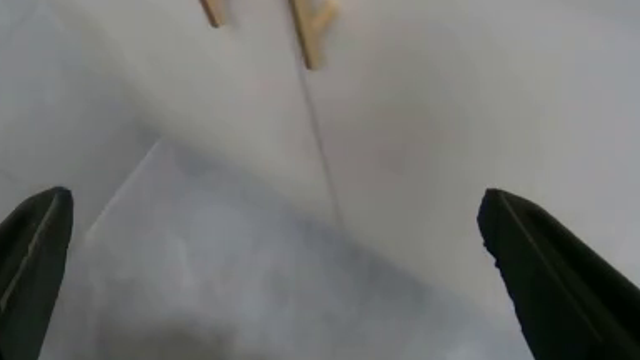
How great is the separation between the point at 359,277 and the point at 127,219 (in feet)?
1.43

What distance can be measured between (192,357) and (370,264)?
0.32 m

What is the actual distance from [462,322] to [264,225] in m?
0.35

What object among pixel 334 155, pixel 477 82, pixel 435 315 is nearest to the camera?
pixel 477 82

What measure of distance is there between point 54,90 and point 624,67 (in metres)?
0.74

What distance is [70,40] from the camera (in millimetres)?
777

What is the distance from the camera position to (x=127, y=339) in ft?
2.87

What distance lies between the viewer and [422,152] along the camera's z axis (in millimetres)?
479

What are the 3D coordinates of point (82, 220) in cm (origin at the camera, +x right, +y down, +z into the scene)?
(-43.8, 7.4, 94.9)

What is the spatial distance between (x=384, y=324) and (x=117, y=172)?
1.800 feet

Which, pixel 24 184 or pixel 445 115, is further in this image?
pixel 24 184

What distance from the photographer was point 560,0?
0.915 feet

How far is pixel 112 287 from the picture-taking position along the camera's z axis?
918mm

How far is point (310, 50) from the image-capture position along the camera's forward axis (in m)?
0.39

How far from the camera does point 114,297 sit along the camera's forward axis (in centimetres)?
91.0

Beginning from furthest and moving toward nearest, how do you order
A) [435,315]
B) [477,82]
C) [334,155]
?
[435,315]
[334,155]
[477,82]

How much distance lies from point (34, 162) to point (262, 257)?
15.75 inches

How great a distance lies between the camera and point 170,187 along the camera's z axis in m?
0.98

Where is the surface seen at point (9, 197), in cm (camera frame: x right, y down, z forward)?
(-48.7, 2.6, 79.2)

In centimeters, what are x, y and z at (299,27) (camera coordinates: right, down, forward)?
(-1.5, -9.9, 36.2)

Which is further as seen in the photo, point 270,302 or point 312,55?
point 270,302

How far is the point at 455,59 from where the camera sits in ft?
1.16

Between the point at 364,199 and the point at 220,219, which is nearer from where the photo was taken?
the point at 364,199
